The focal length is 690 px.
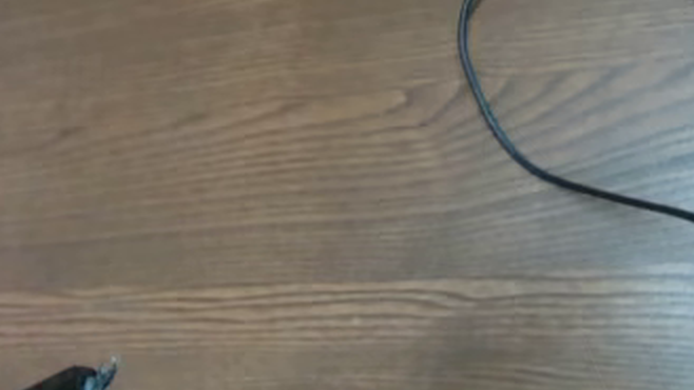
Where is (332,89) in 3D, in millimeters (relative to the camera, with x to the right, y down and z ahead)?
(-9, -72, 470)

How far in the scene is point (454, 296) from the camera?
16.18 inches

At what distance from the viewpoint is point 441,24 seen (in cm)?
44.7

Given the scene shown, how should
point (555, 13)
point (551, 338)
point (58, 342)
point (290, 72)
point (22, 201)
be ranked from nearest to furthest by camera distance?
point (551, 338)
point (555, 13)
point (290, 72)
point (58, 342)
point (22, 201)

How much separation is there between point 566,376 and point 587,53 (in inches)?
7.63

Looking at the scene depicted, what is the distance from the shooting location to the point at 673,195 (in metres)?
0.371

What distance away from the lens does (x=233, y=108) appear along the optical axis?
49.8 centimetres

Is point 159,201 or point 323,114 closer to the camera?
point 323,114

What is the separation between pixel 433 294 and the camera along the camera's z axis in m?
0.417

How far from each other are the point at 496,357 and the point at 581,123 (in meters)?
0.148

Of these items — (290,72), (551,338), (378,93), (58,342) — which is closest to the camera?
(551,338)

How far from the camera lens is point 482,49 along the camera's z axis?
43.3 centimetres

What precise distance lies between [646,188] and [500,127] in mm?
96

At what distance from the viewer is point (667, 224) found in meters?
0.369

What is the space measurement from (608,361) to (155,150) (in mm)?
341

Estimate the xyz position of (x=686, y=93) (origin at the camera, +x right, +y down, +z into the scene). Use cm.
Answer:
(20.0, -6.0, 37.7)

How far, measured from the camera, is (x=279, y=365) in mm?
448

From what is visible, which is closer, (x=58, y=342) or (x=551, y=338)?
(x=551, y=338)

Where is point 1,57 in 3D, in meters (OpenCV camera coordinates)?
(-0.276, -0.112, 0.594)

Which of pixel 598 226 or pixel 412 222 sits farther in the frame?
pixel 412 222

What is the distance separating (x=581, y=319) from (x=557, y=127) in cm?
11.5

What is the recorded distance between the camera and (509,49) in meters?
0.426

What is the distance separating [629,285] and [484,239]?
8.9 centimetres
